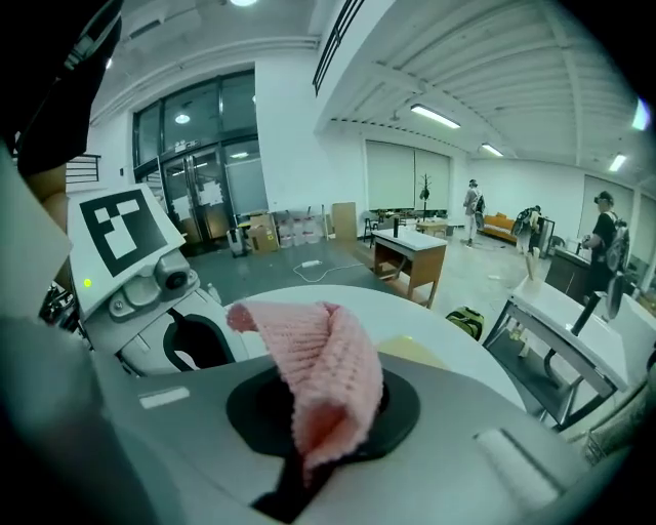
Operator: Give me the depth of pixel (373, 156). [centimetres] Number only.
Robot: 336.7
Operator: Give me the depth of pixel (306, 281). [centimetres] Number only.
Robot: 184.1
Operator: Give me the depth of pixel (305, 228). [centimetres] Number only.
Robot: 307.2
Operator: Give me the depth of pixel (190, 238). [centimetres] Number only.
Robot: 298.1
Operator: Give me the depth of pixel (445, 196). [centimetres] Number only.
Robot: 442.6
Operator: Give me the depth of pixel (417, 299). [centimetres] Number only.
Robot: 141.2
